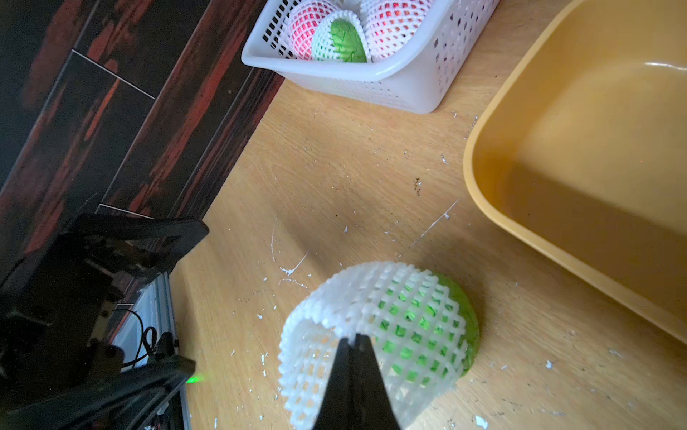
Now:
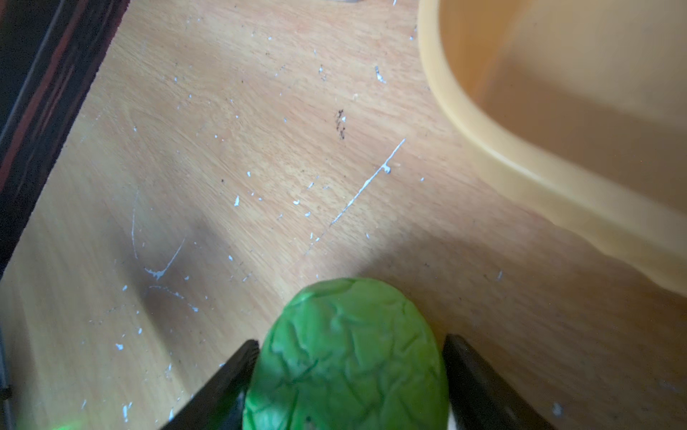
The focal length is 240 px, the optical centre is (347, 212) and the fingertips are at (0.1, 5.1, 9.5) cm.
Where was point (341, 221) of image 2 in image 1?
[416, 246]
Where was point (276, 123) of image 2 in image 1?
[374, 182]
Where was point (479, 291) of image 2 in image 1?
[502, 293]
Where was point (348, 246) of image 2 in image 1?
[420, 261]
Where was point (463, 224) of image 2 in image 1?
[494, 253]
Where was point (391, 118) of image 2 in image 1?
[450, 186]
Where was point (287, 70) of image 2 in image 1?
[383, 150]
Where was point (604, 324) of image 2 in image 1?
[579, 316]
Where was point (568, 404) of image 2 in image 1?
[556, 361]
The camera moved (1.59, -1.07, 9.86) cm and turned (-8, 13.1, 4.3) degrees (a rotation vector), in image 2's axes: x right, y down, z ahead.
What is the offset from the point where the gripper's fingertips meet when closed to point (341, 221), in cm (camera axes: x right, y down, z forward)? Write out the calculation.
Match in image 1: (416, 246)
Lens distortion: small
Corrected for the turn = (416, 246) rotated by (8, -13.1, -4.3) degrees = (360, 209)
Shift in x = 360 − 341 = 19 px
Pixels from centre = 360 − 347 = 13 px
Depth = (focal length × move right − pixels from centre × move ahead) ÷ shift = (240 × 1.59 − 13 × 9.86) ÷ 19 = (381.6 − 128.18) ÷ 19 = 253.42 ÷ 19 = 13.3 cm
Right of the camera = (x − centre x) × depth ÷ focal length = (341 − 347) × 13.3 ÷ 240 = -0.3 cm
Down from the camera = (y − centre y) × depth ÷ focal length = (221 − 212) × 13.3 ÷ 240 = 0.5 cm
Offset = (right, down, depth) − fingertips = (-0.3, 0.5, 13.3) − (0.1, 5.1, 9.5) = (-0.4, -4.6, 3.8) cm
Between the fingers? no
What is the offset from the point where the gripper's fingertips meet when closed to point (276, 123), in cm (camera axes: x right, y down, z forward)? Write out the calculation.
Match in image 1: (374, 182)
Lens distortion: small
Corrected for the turn = (374, 182) rotated by (8, -13.1, -4.3) degrees = (315, 147)
Shift in x = 315 − 276 = 39 px
Pixels from centre = 315 − 347 = -32 px
Depth = (focal length × move right − pixels from centre × move ahead) ÷ shift = (240 × 1.59 − (-32) × 9.86) ÷ 39 = (381.6 − (-315.52)) ÷ 39 = 697.12 ÷ 39 = 17.9 cm
Right of the camera ≈ -5.3 cm
Down from the camera ≈ -6.3 cm
Offset = (right, down, depth) − fingertips = (-5.3, -6.3, 17.9) − (0.1, 5.1, 9.5) = (-5.4, -11.4, 8.4) cm
Between the fingers? no
